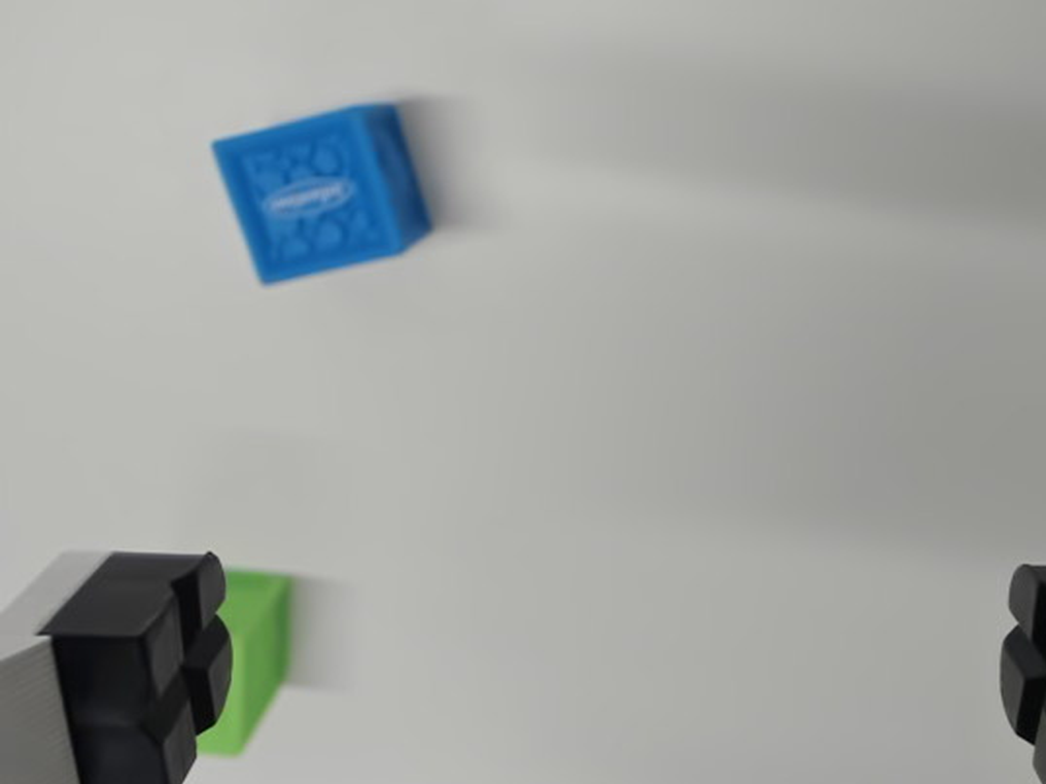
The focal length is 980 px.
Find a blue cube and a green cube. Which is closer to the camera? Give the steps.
Blue cube: at (321, 191), depth ≈ 35.2 cm
Green cube: at (257, 664), depth ≈ 41.3 cm
Comparison: 35.2 < 41.3
Answer: blue cube
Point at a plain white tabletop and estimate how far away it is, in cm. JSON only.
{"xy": [778, 362], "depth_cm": 41.5}
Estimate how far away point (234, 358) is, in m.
0.42
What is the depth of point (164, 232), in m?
0.41
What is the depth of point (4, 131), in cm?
39.8
